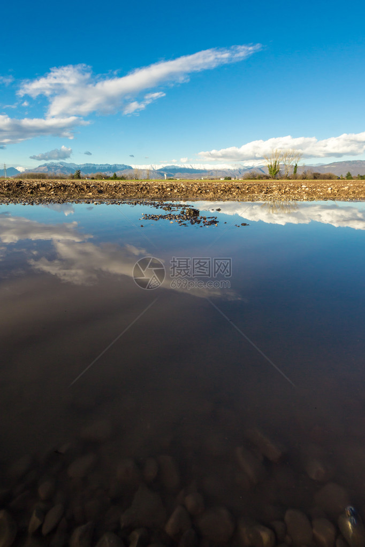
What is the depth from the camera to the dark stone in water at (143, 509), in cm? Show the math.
Edges: (121, 515), (166, 515)
Physical size across the view ~ 9.6 cm
Apparent size = 166 - 121 = 45 px
Focal length ~ 320 px
Depth = focal length * physical size / apparent size = 320 * 9.6 / 45 = 68.3 cm
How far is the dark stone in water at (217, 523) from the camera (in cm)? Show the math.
Edges: (217, 507), (217, 544)
Physical size across the view ~ 7.8 cm
Apparent size = 544 - 507 = 37 px
Depth = focal length * physical size / apparent size = 320 * 7.8 / 37 = 67.5 cm
